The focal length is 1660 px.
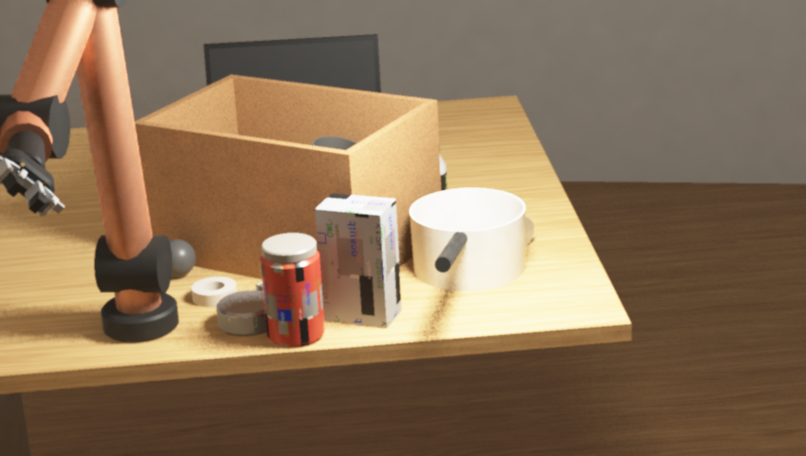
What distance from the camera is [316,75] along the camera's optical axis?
2.968 metres

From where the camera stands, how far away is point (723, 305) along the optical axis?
13.331 feet

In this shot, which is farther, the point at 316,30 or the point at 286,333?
the point at 316,30

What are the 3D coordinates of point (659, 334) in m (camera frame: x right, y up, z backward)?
(0.607, -0.253, -3.931)

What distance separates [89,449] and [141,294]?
1360 millimetres

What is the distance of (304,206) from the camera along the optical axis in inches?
93.83

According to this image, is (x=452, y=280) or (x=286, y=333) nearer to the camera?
(x=286, y=333)

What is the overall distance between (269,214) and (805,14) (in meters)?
2.607

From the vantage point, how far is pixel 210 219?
2.481 meters

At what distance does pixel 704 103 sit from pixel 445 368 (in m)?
1.374

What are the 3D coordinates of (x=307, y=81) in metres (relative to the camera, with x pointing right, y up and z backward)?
(-0.171, 0.263, -2.970)

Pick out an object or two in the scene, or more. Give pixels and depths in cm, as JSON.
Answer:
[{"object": "pot", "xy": [474, 249], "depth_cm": 237.2}, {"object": "jar", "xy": [292, 290], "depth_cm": 221.9}]

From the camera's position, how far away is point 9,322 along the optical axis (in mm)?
2376

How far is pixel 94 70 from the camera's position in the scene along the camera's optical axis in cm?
212.4

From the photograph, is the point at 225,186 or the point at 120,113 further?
the point at 225,186

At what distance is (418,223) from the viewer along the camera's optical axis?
7.870 feet

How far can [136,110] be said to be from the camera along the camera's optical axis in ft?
16.522

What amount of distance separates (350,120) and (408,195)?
7.41 inches
